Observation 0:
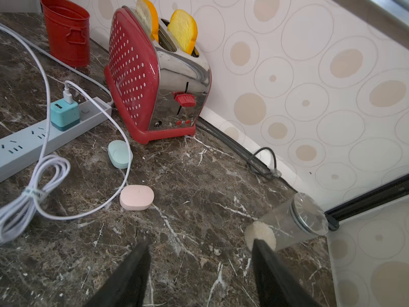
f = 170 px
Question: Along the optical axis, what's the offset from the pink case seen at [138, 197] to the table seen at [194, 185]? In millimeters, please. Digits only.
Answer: 103

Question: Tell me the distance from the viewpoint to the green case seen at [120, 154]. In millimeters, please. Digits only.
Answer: 343

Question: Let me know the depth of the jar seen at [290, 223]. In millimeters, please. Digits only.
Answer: 296

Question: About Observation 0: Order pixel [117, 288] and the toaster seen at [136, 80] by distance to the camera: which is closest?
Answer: pixel [117, 288]

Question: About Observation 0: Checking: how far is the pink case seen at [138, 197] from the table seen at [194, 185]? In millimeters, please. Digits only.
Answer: 142

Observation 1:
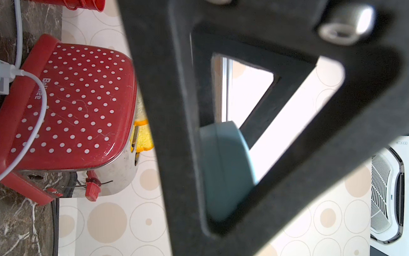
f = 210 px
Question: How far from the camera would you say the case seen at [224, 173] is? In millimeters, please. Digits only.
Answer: 60

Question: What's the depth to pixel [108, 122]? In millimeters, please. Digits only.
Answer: 357

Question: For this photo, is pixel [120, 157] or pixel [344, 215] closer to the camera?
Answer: pixel [120, 157]

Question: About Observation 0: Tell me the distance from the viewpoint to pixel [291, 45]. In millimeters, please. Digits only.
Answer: 430

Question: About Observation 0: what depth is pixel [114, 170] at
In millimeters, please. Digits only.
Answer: 346

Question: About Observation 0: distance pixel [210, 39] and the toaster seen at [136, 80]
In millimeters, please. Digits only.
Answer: 279

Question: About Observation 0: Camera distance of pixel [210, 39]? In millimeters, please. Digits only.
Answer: 497

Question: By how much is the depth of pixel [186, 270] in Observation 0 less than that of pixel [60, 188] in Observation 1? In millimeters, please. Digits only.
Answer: 83

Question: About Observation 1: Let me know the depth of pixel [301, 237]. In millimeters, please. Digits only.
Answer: 648

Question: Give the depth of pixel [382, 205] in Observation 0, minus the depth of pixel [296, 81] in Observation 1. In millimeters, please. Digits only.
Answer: 395

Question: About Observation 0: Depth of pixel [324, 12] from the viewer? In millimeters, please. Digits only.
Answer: 374

